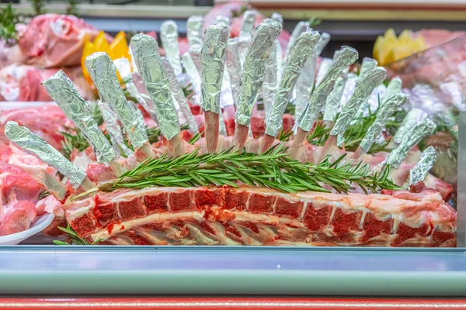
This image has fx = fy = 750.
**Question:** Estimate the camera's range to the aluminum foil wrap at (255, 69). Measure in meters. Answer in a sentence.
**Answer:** The aluminum foil wrap at (255, 69) lies at roughly 0.633 m from the camera.

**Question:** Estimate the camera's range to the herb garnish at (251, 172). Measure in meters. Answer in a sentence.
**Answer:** The herb garnish at (251, 172) lies at roughly 0.660 m from the camera.

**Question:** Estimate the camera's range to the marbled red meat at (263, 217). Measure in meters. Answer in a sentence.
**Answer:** The marbled red meat at (263, 217) lies at roughly 0.651 m from the camera.

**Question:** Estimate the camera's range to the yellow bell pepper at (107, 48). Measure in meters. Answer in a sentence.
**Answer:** The yellow bell pepper at (107, 48) lies at roughly 1.158 m from the camera.

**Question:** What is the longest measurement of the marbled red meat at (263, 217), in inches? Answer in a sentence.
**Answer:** Physically, the marbled red meat at (263, 217) is about 13.3 in in length.

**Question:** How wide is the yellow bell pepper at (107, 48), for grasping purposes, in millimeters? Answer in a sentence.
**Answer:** The span of the yellow bell pepper at (107, 48) from edge to edge is 78 mm.

